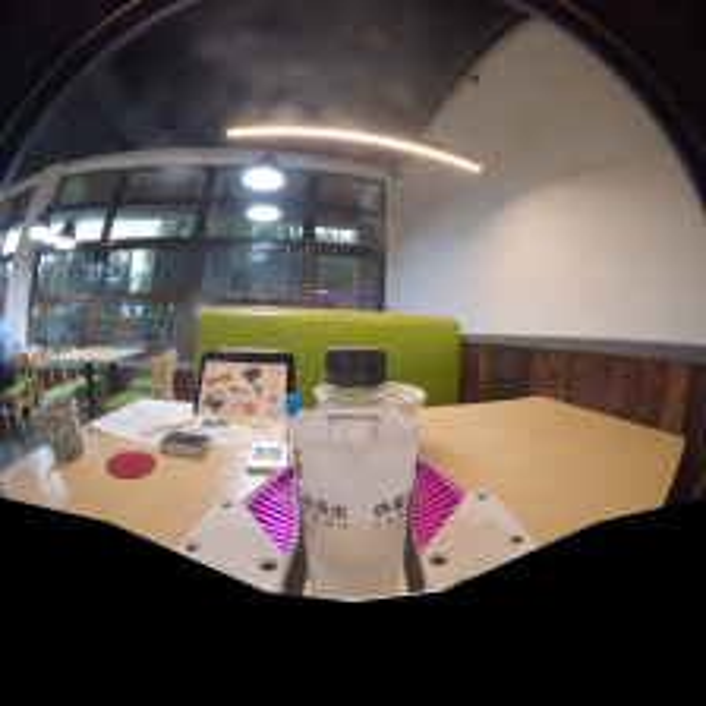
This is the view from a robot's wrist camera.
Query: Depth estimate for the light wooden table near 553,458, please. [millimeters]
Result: The depth is 360 millimeters.
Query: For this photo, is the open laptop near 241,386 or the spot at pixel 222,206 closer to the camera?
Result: That would be the open laptop near 241,386.
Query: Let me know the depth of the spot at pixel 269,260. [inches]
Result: Around 115.4 inches.
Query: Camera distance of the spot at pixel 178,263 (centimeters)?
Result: It's 256.0 centimeters away.
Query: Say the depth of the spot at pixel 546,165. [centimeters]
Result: I'd estimate 87.0 centimeters.
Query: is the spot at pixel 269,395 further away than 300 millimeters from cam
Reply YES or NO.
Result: YES
